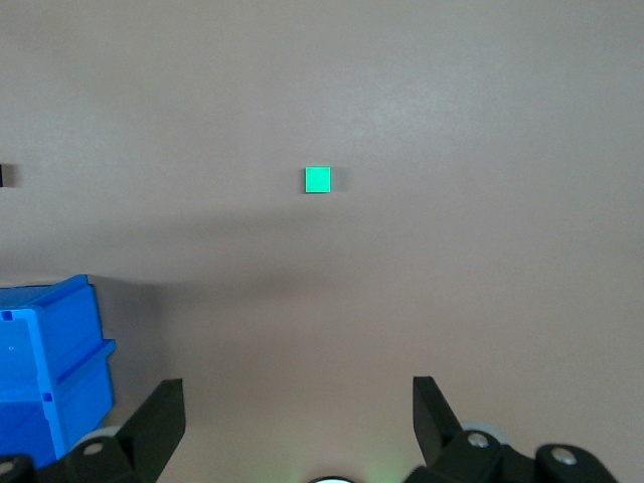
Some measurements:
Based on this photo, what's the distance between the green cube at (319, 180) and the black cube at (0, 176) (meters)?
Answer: Estimated: 0.491 meters.
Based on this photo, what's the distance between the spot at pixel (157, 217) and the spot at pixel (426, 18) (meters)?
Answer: Estimated: 0.487 meters.
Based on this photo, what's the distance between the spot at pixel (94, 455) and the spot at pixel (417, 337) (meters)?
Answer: Estimated: 0.583 meters.
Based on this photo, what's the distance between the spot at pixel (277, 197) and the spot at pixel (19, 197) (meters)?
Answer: Estimated: 0.403 meters.
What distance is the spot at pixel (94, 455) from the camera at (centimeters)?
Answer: Around 10.0 centimeters.
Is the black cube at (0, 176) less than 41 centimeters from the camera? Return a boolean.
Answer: False
